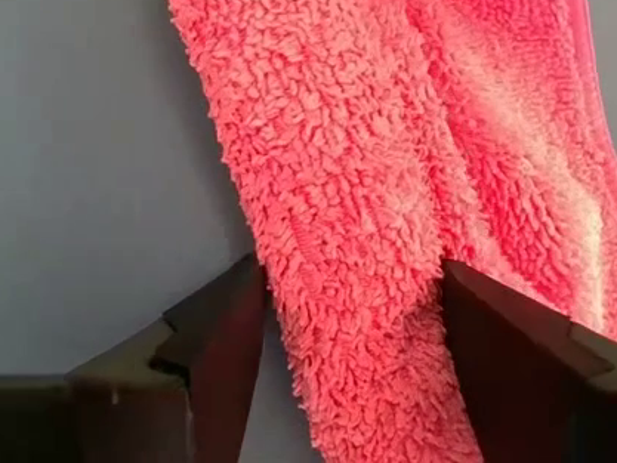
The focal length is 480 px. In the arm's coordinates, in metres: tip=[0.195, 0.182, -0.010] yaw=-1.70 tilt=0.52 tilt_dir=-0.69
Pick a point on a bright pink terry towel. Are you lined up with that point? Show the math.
Bright pink terry towel: at (391, 49)
Where the gripper would land: (349, 279)
Error right in the image ~ 0.010 m
Error up in the image ~ 0.055 m
Image right, in the arm's axes = (cos(yaw), sin(yaw)) = (cos(-1.70), sin(-1.70)) = (-0.129, -0.992)
Image up, in the arm's axes = (-sin(yaw), cos(yaw)) = (0.992, -0.129)
Move = error right * image right + error up * image up = 0.010 * (-0.129, -0.992) + 0.055 * (0.992, -0.129) = (0.053, -0.017) m
Target = tip + move = (0.195, 0.182) + (0.053, -0.017) = (0.248, 0.165) m
Distance to move = sqrt(0.053**2 + (-0.017)**2) = 0.056 m
Lined up (within 0.02 m)? 0.056 >= 0.02, so no
